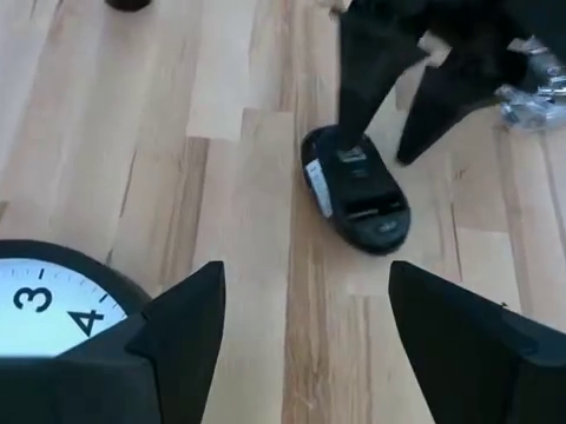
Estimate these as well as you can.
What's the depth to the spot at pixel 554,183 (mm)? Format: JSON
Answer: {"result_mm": 337}
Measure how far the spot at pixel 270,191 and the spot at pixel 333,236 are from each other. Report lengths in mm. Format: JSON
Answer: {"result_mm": 60}
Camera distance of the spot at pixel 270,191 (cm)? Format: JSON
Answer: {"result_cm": 30.2}
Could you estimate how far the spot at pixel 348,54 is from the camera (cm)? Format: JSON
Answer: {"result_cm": 22.7}
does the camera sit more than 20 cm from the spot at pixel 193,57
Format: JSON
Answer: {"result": true}
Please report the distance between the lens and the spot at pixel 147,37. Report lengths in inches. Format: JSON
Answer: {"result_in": 13.6}
